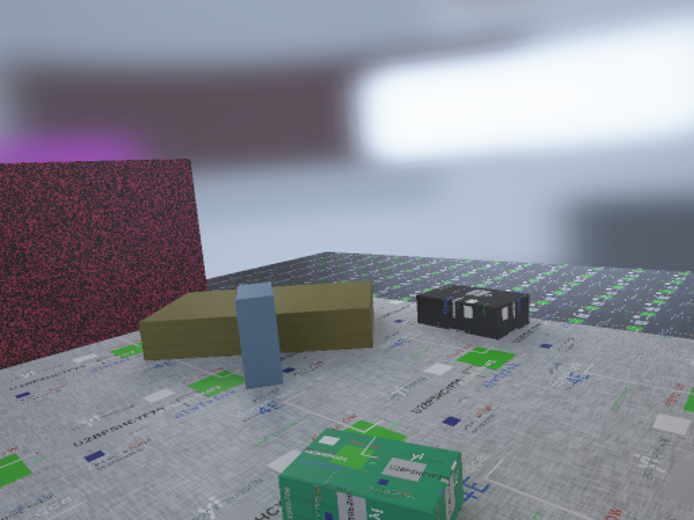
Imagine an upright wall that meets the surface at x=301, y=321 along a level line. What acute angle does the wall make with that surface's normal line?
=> Approximately 90°
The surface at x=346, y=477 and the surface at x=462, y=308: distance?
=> Approximately 33.0 cm
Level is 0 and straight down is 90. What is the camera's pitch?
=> Approximately 9°
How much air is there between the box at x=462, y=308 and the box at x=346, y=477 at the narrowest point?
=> Approximately 27.1 cm
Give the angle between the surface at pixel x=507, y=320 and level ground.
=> Approximately 90°
